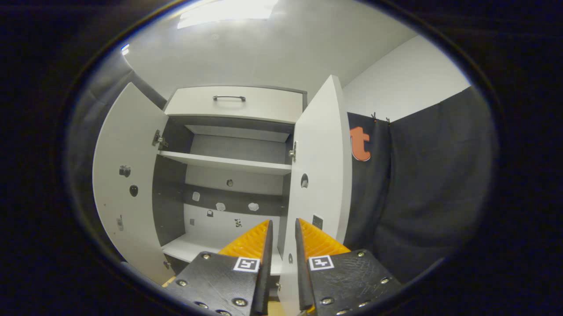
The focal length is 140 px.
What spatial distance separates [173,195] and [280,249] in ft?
1.761

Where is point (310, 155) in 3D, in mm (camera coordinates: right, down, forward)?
(54, -15, 278)

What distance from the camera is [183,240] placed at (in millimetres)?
450

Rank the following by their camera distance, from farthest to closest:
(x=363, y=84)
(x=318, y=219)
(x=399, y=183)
(x=363, y=84) > (x=399, y=183) > (x=318, y=219)

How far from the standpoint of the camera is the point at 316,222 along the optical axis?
0.659 ft

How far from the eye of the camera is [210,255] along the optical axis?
6.3cm

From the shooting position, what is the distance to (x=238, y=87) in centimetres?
42.8

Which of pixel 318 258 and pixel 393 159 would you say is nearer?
pixel 318 258

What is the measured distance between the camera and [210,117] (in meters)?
0.398

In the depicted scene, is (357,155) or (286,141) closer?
(286,141)

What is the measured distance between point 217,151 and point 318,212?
1.928 feet

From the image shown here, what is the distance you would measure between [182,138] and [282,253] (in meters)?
0.703

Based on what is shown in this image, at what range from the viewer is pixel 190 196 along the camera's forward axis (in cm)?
57.3

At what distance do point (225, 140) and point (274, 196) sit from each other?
0.389 metres

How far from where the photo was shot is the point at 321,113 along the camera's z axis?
0.783ft

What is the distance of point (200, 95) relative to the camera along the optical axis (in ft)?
1.304

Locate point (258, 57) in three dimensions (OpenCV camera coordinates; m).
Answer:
(-0.325, -1.544, 1.354)

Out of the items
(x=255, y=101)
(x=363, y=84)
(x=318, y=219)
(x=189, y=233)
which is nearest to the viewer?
(x=318, y=219)

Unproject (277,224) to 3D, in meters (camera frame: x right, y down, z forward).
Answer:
(-0.026, 0.335, 0.605)

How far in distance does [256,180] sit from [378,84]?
175.5cm

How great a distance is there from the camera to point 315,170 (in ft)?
0.797

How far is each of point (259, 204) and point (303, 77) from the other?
207.0 centimetres

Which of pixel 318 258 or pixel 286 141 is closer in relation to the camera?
pixel 318 258
